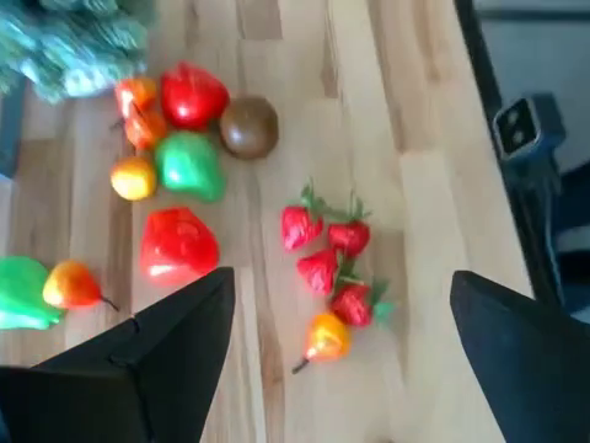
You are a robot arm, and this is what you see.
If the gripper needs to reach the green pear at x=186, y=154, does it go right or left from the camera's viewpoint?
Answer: left
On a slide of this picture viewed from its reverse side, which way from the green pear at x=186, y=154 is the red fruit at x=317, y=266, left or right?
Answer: left
